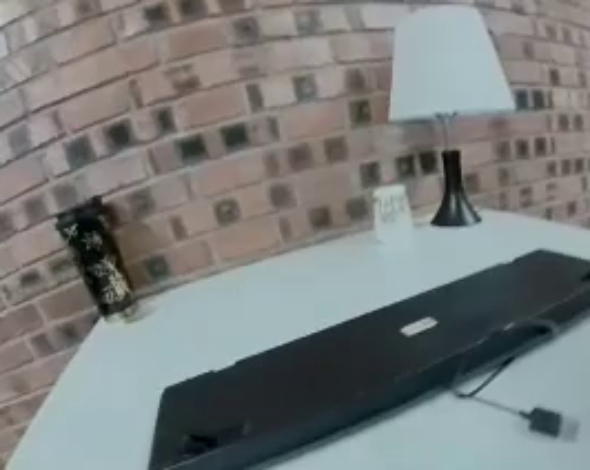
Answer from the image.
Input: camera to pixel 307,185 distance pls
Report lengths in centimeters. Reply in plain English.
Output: From the viewpoint of this photo, pixel 307,185 is 65.8 cm away.
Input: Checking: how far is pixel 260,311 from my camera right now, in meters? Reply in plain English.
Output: Pixel 260,311 is at a depth of 0.421 m.
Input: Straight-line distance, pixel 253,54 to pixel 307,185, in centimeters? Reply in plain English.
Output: The distance from pixel 253,54 to pixel 307,185 is 25.6 cm.
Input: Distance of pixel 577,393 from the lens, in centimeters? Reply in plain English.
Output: From where the picture was taken, pixel 577,393 is about 16.2 cm away.
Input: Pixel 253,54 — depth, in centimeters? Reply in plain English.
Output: In camera coordinates, pixel 253,54 has a depth of 60.2 cm.
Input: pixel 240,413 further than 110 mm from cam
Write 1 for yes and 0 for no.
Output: 1
